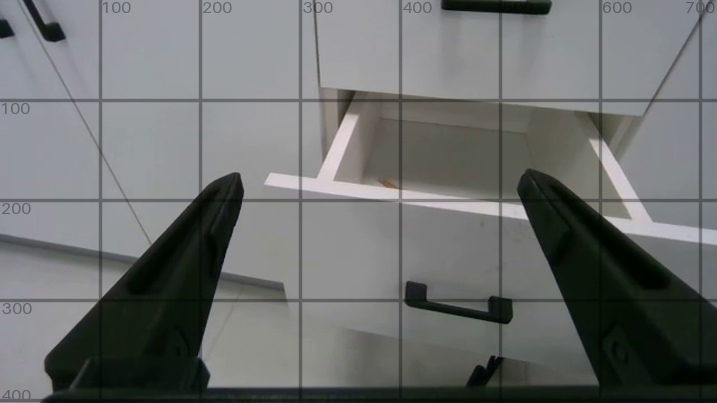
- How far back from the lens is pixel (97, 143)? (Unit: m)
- 0.588 m
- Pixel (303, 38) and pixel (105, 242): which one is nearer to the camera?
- pixel (303, 38)
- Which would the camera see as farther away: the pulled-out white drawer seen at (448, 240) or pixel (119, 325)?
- the pulled-out white drawer seen at (448, 240)
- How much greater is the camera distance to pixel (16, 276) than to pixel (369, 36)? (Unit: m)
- 0.448 m
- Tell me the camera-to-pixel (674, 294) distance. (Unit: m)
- 0.078 m
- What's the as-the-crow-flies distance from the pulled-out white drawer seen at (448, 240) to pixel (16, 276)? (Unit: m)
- 1.054 m
